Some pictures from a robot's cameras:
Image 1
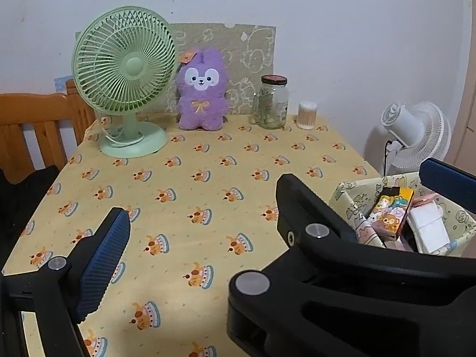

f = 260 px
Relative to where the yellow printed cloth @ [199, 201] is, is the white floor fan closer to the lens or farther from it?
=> Farther.
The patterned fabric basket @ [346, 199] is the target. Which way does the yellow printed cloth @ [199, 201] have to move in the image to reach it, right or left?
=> Right.
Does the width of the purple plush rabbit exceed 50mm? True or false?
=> True.
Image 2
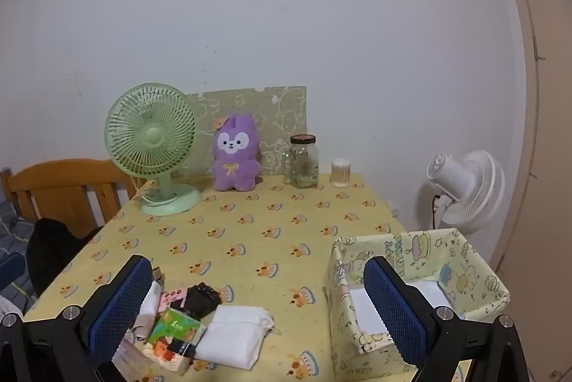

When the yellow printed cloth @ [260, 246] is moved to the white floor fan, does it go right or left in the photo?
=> Right.
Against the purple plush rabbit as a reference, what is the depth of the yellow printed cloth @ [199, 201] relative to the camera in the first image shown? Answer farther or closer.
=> Closer.
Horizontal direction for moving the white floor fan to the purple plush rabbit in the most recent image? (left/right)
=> Left.
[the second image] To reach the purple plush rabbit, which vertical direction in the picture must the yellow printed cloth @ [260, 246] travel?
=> Up.
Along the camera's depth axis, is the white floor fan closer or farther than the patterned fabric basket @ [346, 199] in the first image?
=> Farther.
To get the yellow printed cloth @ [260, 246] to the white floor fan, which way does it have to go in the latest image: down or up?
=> Up.
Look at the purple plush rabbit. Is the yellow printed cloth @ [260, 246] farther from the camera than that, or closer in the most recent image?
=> Closer.
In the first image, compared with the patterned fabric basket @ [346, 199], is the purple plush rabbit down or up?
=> Up.
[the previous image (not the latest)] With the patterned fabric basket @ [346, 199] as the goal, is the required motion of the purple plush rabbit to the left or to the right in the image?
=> Right.
